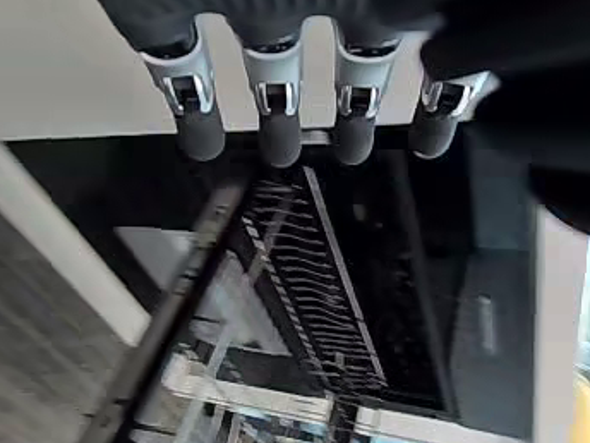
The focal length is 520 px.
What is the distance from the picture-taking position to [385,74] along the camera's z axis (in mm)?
154

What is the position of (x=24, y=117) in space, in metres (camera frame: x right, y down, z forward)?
(-0.346, -0.136, 0.692)

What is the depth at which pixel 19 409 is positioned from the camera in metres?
0.938

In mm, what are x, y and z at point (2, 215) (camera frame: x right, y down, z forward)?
(-458, -14, 867)

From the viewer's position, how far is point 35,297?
0.936m

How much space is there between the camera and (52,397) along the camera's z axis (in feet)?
3.242

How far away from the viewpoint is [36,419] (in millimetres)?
970

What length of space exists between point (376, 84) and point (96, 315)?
3.276 ft

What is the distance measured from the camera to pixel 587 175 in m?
0.090

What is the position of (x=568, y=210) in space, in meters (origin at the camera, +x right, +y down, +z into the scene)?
(0.054, -0.002, 0.099)

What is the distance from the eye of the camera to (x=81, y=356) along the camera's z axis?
3.373ft

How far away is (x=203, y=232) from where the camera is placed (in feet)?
1.723

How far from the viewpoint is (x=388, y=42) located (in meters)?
0.127
